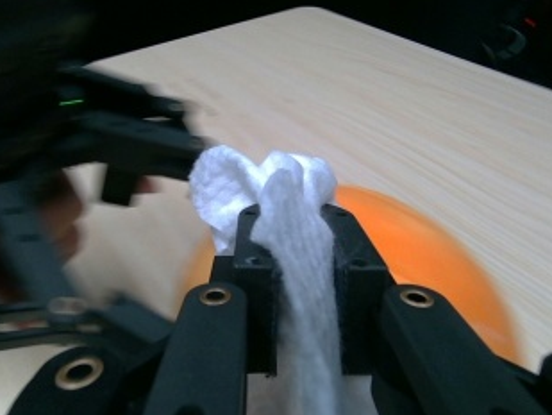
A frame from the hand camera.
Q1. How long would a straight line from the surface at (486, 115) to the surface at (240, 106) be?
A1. 10.2 inches

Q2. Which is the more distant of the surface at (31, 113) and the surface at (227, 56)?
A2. the surface at (227, 56)

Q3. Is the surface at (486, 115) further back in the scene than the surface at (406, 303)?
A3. yes

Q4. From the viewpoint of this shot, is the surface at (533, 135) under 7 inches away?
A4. no

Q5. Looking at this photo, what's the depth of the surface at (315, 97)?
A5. 16.9 inches

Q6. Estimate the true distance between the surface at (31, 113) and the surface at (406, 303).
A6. 5.3 inches

